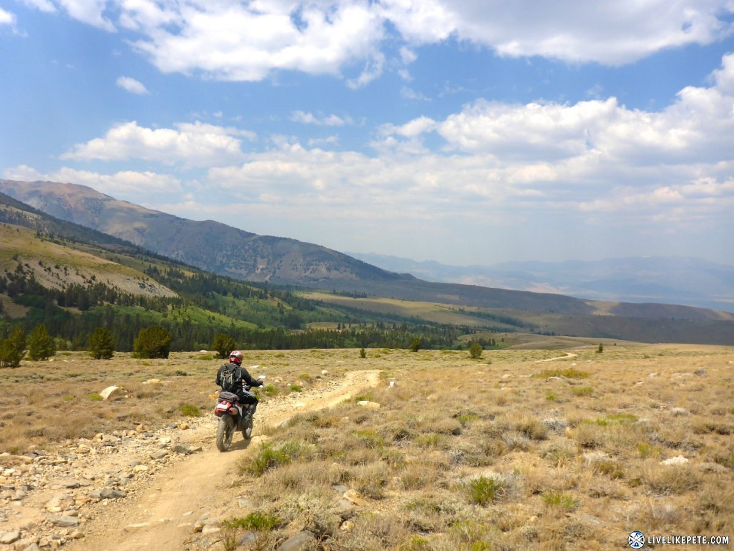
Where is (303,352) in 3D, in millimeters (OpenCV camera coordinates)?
(-11851, 14369, 74688)

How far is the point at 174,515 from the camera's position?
27.1 ft

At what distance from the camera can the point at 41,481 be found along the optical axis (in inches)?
379

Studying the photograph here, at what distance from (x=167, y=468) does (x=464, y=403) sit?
37.3 feet

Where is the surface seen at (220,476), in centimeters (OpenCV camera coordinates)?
(-384, 525, 1045)

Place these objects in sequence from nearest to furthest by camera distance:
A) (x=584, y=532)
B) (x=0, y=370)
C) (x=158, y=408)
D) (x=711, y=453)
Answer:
(x=584, y=532) → (x=711, y=453) → (x=158, y=408) → (x=0, y=370)

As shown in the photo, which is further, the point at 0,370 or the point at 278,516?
the point at 0,370

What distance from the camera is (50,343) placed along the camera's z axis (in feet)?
196

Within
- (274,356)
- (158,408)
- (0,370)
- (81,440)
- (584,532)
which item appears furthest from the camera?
(274,356)

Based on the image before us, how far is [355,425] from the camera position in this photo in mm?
13891

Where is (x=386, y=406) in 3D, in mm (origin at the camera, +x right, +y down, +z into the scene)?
(853, 5779, 17656)

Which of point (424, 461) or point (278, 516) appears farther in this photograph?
point (424, 461)

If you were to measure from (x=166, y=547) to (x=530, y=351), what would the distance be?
7968 cm

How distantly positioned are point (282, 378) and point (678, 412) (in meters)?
21.9

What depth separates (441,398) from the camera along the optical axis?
61.0ft

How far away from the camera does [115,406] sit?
16.8 meters

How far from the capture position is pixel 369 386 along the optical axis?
26.1m

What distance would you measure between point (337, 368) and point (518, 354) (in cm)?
4551

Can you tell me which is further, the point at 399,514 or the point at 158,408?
the point at 158,408

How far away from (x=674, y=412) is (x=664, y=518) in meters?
9.29

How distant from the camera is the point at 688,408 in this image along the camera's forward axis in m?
14.5

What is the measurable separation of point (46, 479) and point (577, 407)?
57.1ft

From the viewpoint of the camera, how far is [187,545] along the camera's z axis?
7035mm
